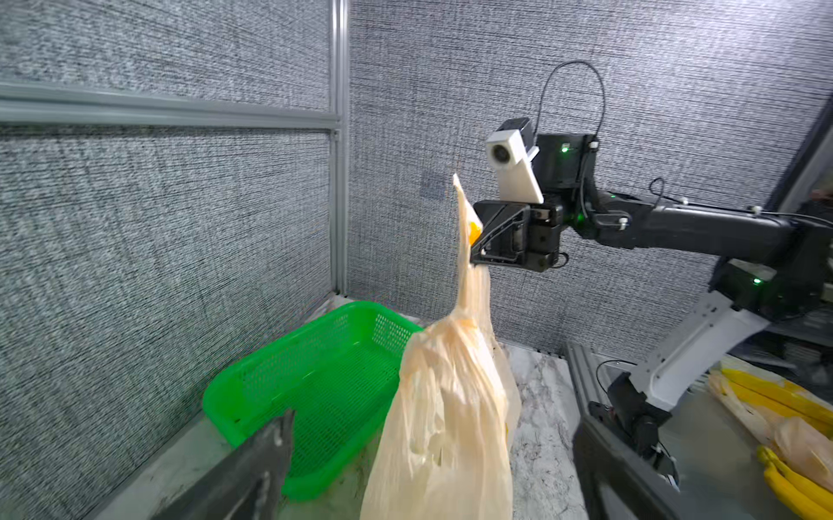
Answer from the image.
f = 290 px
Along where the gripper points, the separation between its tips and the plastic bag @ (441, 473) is 6.2cm.
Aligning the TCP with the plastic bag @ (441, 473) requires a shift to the right.
